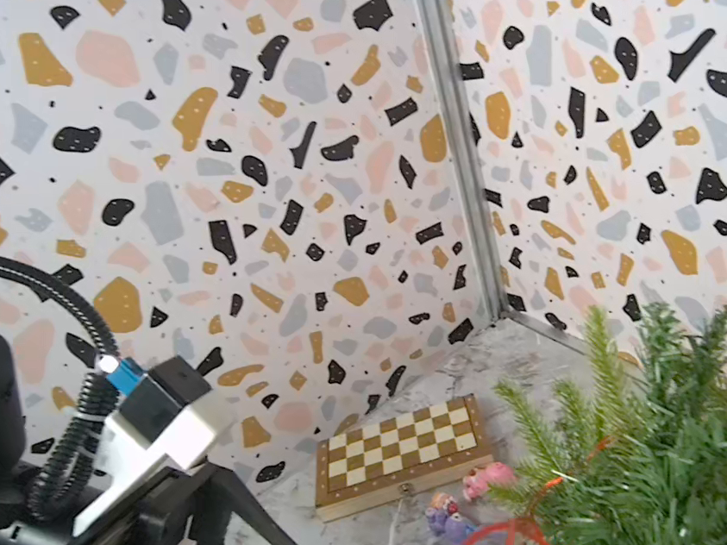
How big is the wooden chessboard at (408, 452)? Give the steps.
Real span ≈ 23.9 cm
Edges: (315, 483), (484, 427)
Span in pixels = √((484 - 315)² + (483 - 427)²) = 178 px
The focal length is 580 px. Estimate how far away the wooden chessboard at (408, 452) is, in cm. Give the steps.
Depth = focal length · real span / span in pixels = 580 · 23.9 / 178 = 77.9 cm
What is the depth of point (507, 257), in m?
1.002
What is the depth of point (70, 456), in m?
0.293
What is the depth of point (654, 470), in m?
0.286
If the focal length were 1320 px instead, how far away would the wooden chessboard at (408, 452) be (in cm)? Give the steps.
Depth = focal length · real span / span in pixels = 1320 · 23.9 / 178 = 177.2 cm
